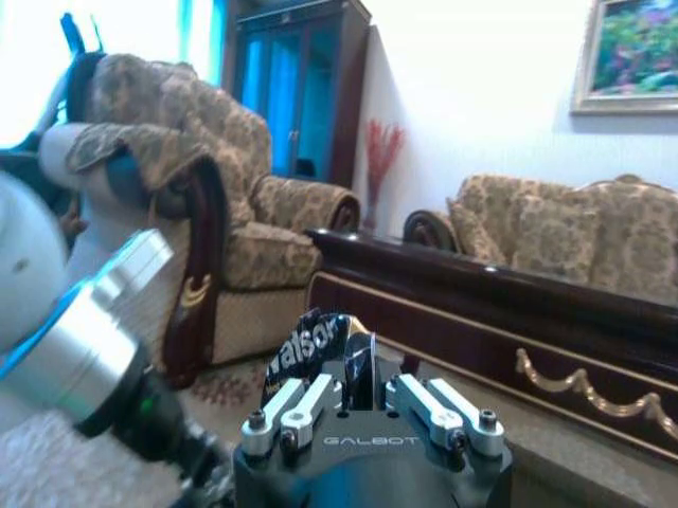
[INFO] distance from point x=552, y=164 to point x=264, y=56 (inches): 109.7
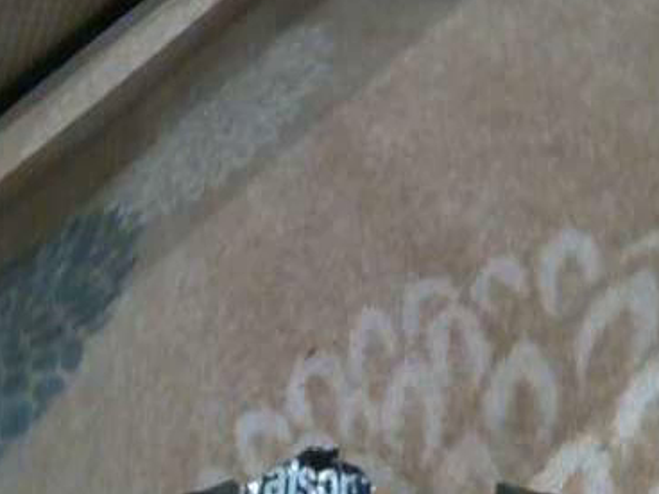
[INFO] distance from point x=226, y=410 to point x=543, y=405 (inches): 8.2
